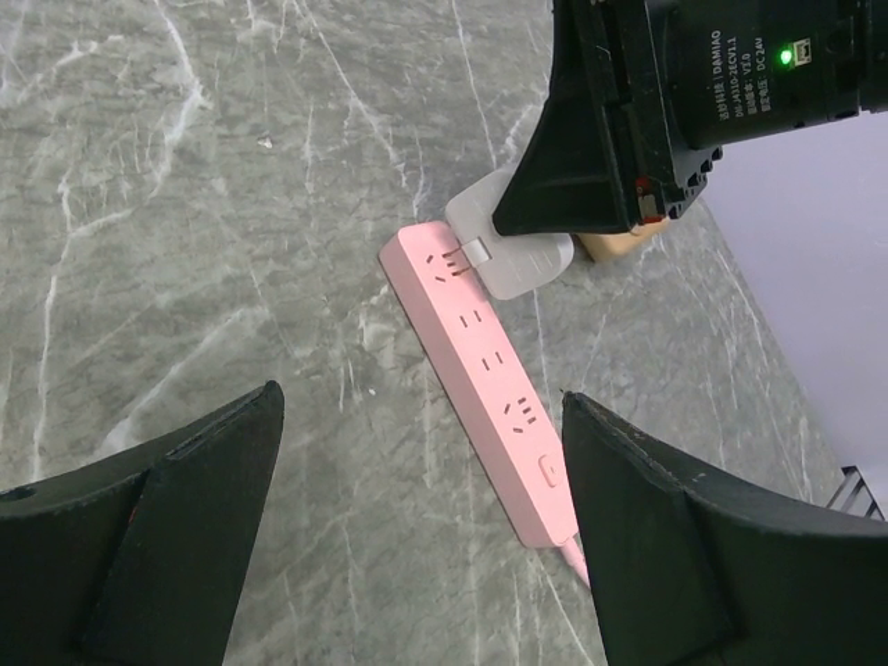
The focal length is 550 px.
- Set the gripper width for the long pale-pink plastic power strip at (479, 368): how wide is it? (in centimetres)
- Somewhere near 4.8 centimetres.
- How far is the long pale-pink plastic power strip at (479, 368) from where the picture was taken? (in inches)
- Close to 12.2 inches.
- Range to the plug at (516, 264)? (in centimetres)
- Close to 29.4 centimetres.
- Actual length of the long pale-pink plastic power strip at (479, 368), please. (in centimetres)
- It's about 20.3 centimetres long.
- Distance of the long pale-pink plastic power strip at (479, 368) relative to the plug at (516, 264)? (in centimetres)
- About 6.3 centimetres, straight-line.
